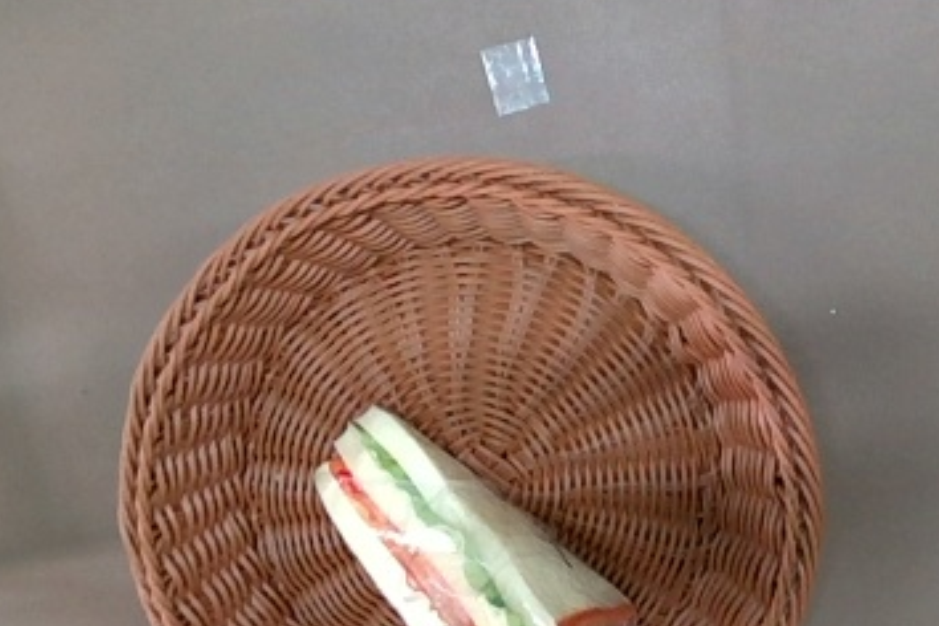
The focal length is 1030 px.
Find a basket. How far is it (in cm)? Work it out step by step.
Position in the image: (537, 319)
Edges: (123, 497), (820, 497)
Apparent span = 820 − 123 = 697 px
Actual span ≈ 29.5 cm
Depth = focal length × actual span ÷ apparent span = 1030 × 29.5 ÷ 697 = 43.6 cm
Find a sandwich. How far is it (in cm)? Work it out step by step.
Position in the image: (513, 619)
Edges: (406, 622), (519, 510)
Apparent span = √((519 − 406)² + (622 − 510)²) = 159 px
Actual span ≈ 6.3 cm
Depth = focal length × actual span ÷ apparent span = 1030 × 6.3 ÷ 159 = 40.8 cm
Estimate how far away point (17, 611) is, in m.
0.516
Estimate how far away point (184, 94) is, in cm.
47.4
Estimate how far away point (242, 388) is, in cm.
46.8
